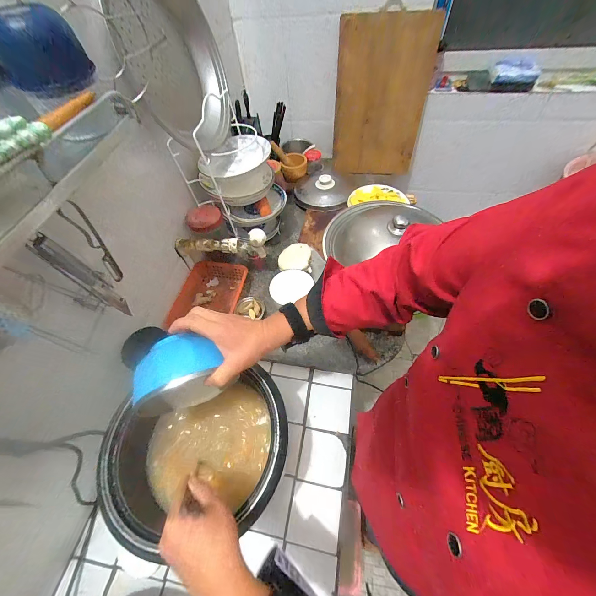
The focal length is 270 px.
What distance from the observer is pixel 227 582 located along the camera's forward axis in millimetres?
254

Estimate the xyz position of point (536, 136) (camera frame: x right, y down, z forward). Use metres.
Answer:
(0.944, -0.639, 1.070)

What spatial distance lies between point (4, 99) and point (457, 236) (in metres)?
0.568

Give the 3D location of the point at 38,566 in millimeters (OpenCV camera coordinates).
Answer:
(-439, 453, 457)

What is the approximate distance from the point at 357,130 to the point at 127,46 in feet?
2.237

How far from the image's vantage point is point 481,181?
3.927 feet

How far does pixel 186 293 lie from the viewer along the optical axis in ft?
2.564

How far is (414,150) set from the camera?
3.575 feet

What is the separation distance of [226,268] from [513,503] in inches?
30.65

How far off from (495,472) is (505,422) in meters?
0.034

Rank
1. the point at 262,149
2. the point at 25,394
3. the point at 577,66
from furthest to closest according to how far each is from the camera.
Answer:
1. the point at 577,66
2. the point at 262,149
3. the point at 25,394

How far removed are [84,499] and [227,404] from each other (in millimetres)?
282

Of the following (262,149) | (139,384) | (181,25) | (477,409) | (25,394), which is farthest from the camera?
(262,149)

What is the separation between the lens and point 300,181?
107.4 centimetres

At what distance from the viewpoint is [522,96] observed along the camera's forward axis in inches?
37.93

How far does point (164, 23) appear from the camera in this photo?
559 mm

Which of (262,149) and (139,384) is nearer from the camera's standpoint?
(139,384)

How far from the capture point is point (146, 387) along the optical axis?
0.365 meters

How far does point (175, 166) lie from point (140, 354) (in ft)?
1.543

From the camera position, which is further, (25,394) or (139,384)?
(25,394)

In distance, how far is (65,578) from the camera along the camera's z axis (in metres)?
0.527

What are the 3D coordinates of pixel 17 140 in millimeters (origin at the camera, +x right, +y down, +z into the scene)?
(-247, -139, 238)

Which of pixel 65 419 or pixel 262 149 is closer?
pixel 65 419
